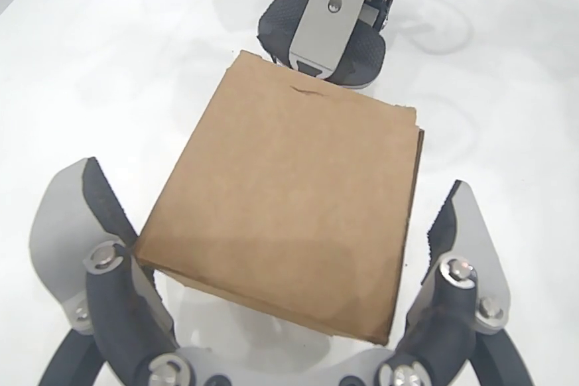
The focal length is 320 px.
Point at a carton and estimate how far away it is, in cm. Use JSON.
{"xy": [288, 198], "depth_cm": 10.7}
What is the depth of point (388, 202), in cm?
11.1
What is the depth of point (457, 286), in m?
0.079
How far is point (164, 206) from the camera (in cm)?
10.2
